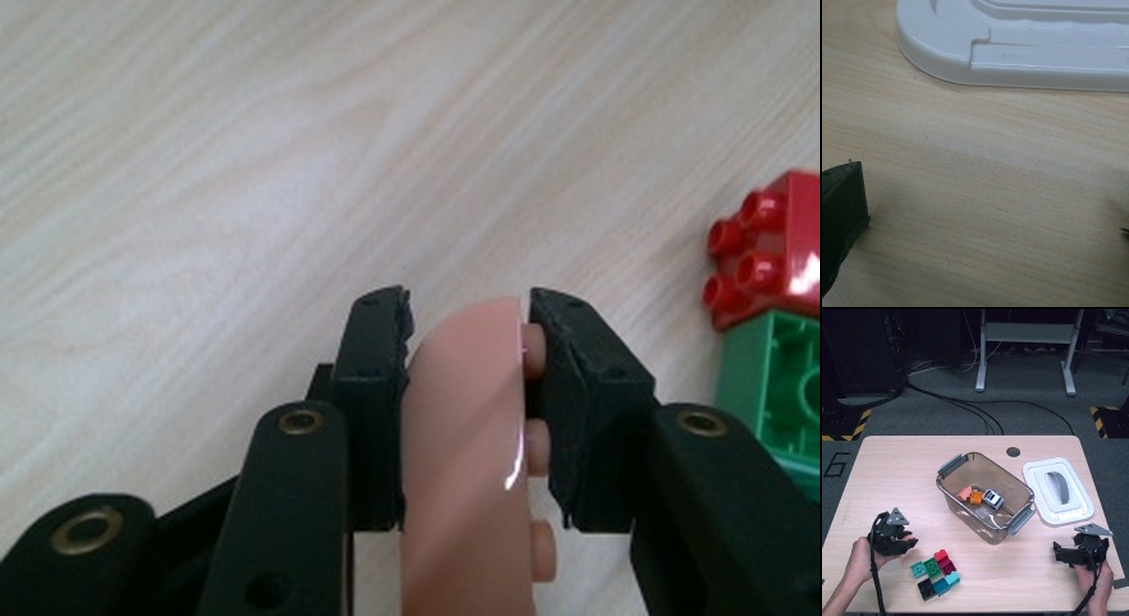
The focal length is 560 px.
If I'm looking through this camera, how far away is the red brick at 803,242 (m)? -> The red brick at 803,242 appears at a camera distance of 0.121 metres.
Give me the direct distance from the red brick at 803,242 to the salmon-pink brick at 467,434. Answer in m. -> distance from the red brick at 803,242 to the salmon-pink brick at 467,434 is roughly 0.091 metres
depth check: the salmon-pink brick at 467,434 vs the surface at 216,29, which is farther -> In terms of distance to the camera, between the salmon-pink brick at 467,434 and the surface at 216,29 the larger belongs to the surface at 216,29.
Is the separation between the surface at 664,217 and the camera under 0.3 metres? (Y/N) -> Y
